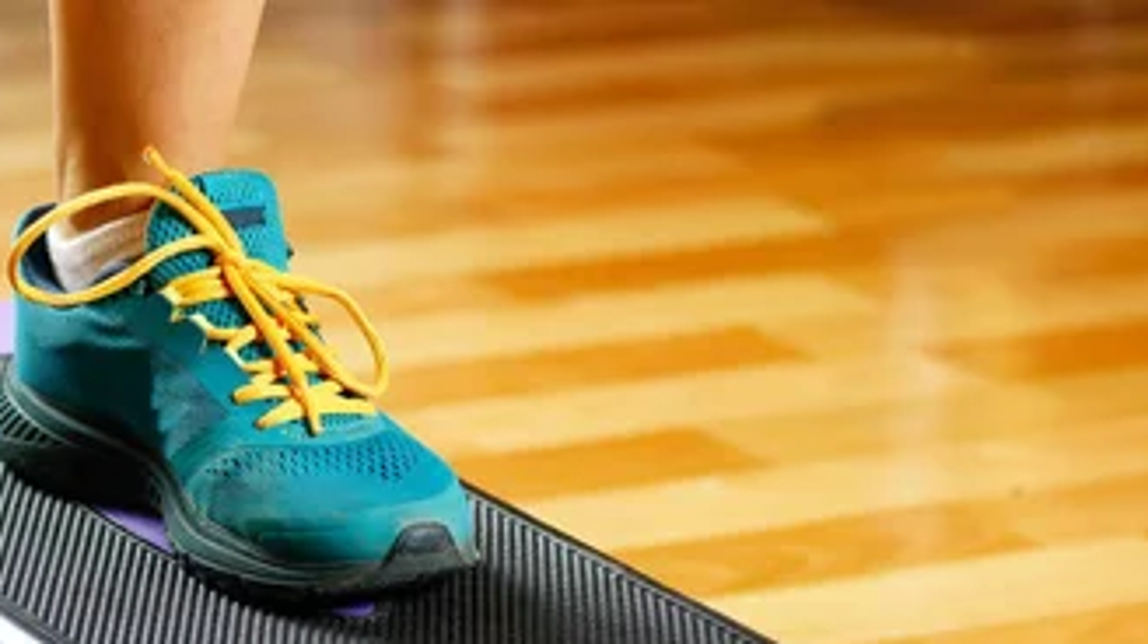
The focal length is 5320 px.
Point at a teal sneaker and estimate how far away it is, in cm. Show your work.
Position in the image: (222, 404)
Opposite edges: (19, 229), (432, 579)
Size in pixels = sqrt((432 - 19)^2 + (579 - 229)^2) = 541 px
Physical size: about 21.8 cm
Distance from the camera = focal length * physical size / size in pixels = 5320 * 21.8 / 541 = 214.4 cm
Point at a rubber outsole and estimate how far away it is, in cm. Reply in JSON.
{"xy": [190, 533], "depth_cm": 212.6}
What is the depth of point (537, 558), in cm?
215.8
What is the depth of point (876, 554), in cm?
259.7
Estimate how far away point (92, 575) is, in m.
2.126
